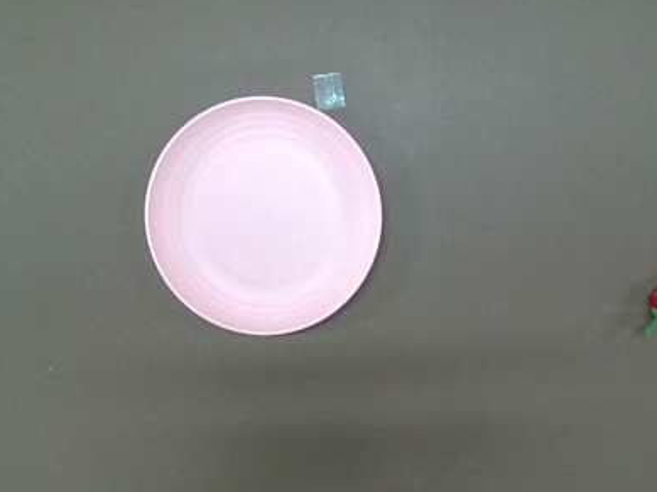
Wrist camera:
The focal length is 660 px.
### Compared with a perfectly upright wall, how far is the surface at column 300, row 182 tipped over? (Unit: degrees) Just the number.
88

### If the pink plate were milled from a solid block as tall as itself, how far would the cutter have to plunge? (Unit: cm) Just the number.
2

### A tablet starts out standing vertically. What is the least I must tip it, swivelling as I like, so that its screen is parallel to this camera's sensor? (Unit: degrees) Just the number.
85

